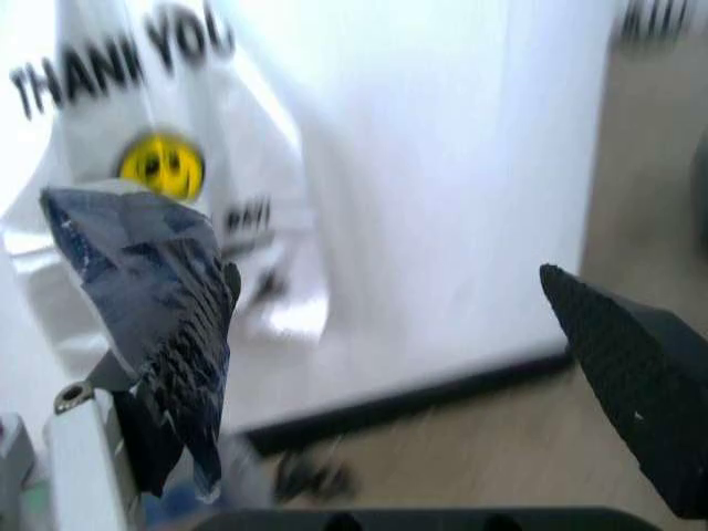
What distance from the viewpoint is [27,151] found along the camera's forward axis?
1.102 ft

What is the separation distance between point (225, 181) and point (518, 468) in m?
0.47

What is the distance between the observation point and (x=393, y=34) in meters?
0.37

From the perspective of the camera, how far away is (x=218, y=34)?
1.071 feet

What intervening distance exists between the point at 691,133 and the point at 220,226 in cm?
135.8

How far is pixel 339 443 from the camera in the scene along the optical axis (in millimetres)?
561

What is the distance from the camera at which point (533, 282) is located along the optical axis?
504 millimetres

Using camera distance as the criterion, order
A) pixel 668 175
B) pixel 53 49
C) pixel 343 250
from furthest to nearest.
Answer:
1. pixel 668 175
2. pixel 343 250
3. pixel 53 49

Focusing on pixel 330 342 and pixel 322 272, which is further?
pixel 330 342

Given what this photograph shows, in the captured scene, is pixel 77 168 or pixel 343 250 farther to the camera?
pixel 343 250

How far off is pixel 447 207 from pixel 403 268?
0.265ft

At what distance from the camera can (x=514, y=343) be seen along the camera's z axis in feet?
1.78

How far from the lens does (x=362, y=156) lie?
414 millimetres

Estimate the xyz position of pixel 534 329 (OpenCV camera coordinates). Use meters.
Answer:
(0.277, 0.067, 0.535)

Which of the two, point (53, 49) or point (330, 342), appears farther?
point (330, 342)

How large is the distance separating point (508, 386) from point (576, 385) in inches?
4.25

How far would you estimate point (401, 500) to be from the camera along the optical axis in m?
0.49

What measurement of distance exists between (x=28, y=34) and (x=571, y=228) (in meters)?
0.62

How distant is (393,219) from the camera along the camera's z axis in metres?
0.45

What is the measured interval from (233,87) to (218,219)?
109mm

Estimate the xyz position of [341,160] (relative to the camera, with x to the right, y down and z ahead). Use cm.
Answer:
(-1.0, -9.3, 41.3)

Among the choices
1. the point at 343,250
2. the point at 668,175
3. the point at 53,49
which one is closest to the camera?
the point at 53,49

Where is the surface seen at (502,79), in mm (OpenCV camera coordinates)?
(171, -159, 398)
